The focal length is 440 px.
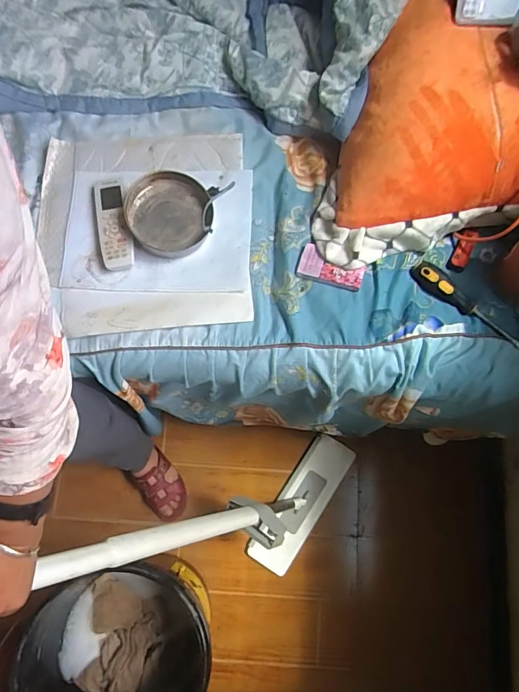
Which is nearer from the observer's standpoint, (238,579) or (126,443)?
(126,443)

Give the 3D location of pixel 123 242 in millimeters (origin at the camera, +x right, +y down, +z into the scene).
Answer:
(-213, -155, 712)

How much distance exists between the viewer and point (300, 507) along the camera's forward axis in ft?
3.463

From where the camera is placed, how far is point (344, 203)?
721 millimetres

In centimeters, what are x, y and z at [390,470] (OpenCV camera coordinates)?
(32.7, 31.5, 106.7)

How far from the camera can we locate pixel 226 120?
83.0cm

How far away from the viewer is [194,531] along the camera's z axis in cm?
67.2

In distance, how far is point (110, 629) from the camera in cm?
82.8

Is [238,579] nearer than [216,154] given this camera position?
No

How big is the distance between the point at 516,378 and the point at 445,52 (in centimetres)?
48.7

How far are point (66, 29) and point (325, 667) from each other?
1.403m

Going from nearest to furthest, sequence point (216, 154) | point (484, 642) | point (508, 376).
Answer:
point (508, 376) → point (216, 154) → point (484, 642)

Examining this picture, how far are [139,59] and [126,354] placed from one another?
0.524m

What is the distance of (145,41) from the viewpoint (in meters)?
0.848

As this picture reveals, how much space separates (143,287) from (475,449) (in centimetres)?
82.5

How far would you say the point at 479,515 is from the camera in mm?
1008

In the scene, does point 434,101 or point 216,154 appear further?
point 216,154

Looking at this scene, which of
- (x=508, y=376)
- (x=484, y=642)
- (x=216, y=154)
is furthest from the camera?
(x=484, y=642)

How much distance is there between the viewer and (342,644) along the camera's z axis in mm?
970

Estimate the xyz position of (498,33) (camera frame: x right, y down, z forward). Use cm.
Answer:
(34.4, -44.2, 71.3)

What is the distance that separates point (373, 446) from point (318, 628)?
46.5cm

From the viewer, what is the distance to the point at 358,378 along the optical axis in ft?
2.229

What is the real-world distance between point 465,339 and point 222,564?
773mm
